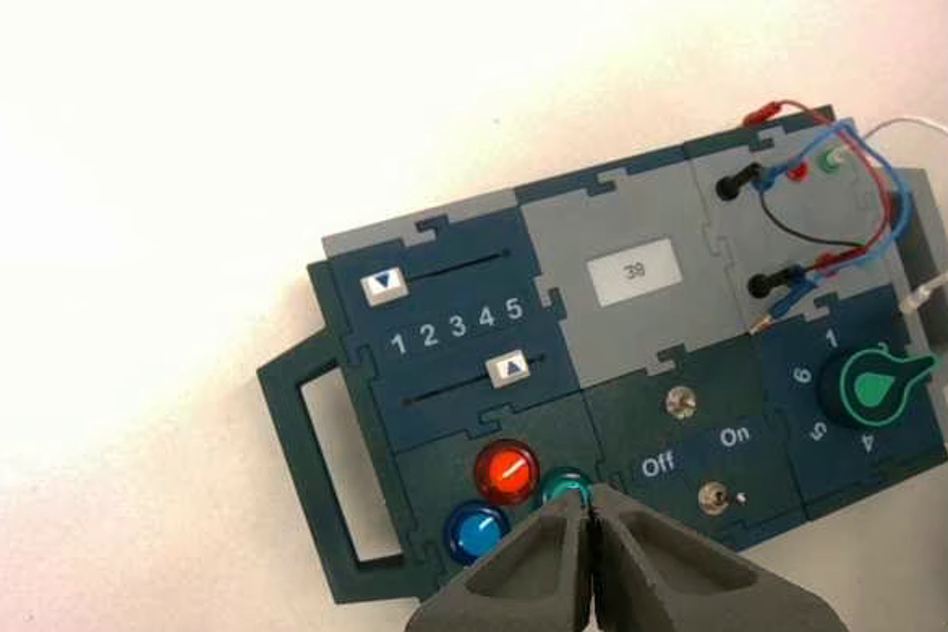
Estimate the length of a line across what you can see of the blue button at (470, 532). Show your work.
Physical size ~ 3.0 cm
Edges: (450, 553), (495, 507)
Size in pixels = sqrt((495 - 450)**2 + (553 - 507)**2) = 64 px
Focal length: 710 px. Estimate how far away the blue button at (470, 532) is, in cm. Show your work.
Distance from the camera = focal length * physical size / size in pixels = 710 * 3.0 / 64 = 33.3 cm
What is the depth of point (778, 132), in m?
0.40
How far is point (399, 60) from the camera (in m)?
0.44
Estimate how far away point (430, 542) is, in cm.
33.6
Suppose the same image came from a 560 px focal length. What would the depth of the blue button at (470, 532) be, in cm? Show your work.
Distance from the camera = focal length * physical size / size in pixels = 560 * 3.0 / 64 = 26.2 cm
